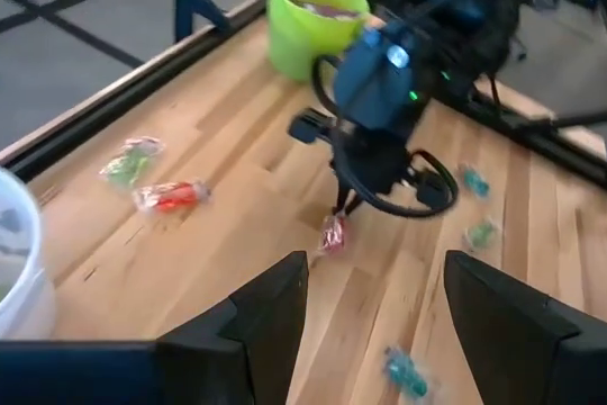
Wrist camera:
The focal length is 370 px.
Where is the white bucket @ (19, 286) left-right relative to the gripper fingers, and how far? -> 18.7 cm to the left
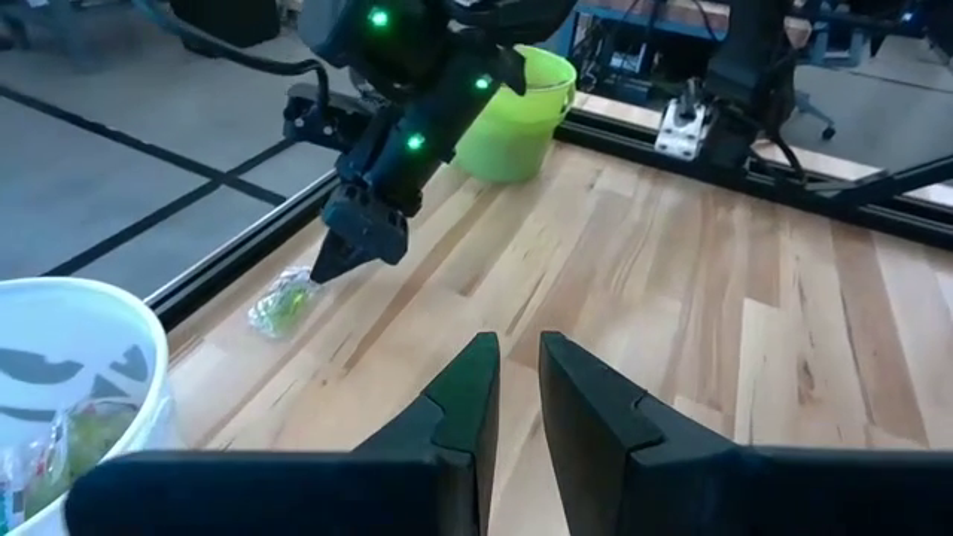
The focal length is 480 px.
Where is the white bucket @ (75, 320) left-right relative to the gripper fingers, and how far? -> 22.4 cm to the left
